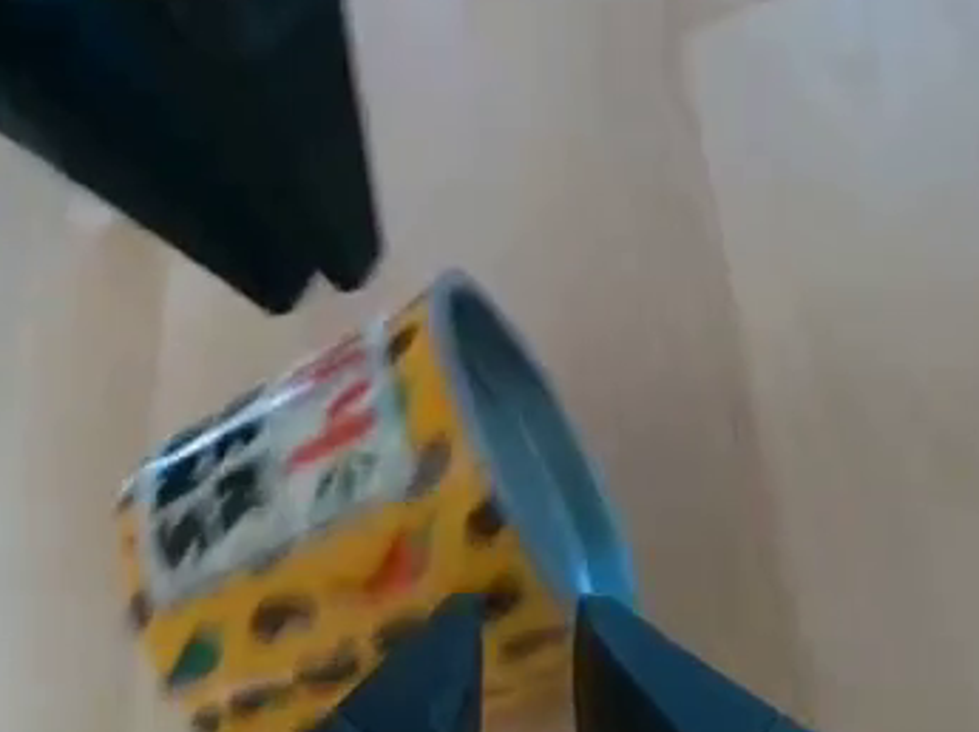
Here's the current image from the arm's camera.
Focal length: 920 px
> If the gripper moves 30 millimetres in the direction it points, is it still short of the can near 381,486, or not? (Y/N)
N.
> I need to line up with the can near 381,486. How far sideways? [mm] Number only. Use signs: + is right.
-17
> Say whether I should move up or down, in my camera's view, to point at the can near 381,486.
up
